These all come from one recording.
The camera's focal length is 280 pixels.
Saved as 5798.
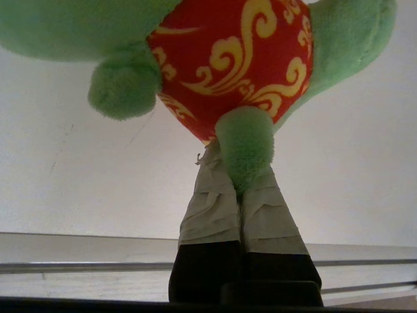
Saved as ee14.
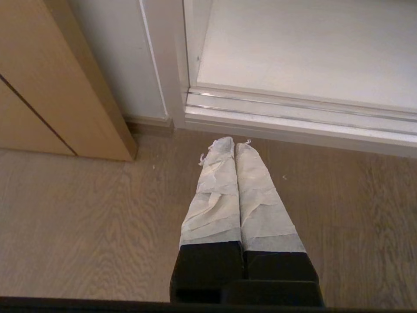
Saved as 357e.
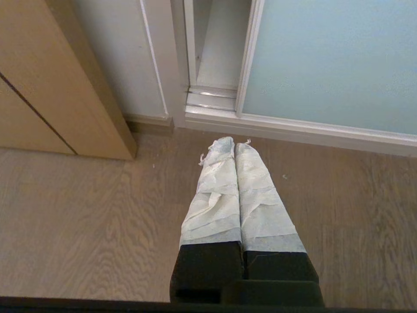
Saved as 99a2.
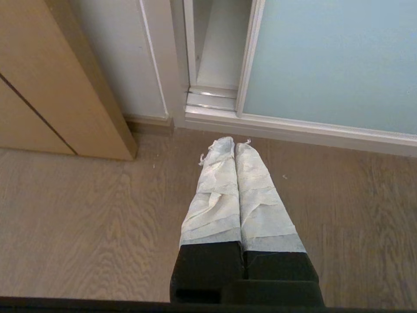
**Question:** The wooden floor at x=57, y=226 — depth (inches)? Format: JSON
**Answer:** {"result_in": 28.1}

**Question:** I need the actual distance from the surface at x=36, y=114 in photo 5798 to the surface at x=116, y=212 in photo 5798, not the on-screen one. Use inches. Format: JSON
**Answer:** {"result_in": 3.6}

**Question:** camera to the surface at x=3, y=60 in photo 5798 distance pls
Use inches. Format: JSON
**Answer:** {"result_in": 6.5}

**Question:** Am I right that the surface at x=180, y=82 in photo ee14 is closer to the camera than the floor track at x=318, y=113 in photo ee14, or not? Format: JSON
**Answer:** {"result": true}

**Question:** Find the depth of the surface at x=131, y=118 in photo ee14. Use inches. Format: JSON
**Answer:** {"result_in": 30.7}

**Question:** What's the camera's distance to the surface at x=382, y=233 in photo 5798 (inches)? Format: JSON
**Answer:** {"result_in": 16.4}

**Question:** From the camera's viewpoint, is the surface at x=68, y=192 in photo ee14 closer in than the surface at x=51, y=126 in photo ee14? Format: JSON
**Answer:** {"result": false}

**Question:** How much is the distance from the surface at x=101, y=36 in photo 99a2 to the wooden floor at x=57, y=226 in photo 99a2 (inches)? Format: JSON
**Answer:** {"result_in": 19.1}

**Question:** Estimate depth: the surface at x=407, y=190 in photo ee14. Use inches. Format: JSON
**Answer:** {"result_in": 30.5}

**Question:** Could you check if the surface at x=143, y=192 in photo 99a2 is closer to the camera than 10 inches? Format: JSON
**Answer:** {"result": false}

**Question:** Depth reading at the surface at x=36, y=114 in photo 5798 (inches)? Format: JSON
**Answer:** {"result_in": 7.1}

